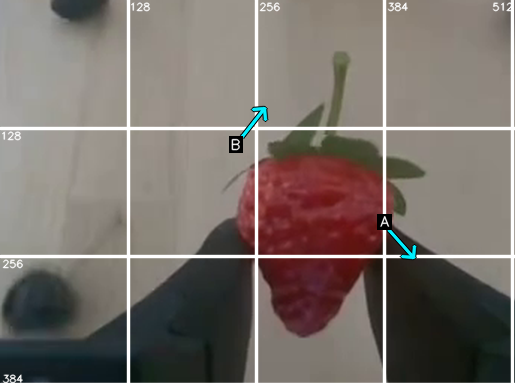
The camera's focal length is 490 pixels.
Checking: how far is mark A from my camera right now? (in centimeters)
8.5 centimeters from the camera.
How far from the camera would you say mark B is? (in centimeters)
Approximately 20.4 centimeters.
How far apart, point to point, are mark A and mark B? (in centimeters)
approx 13.0 centimeters
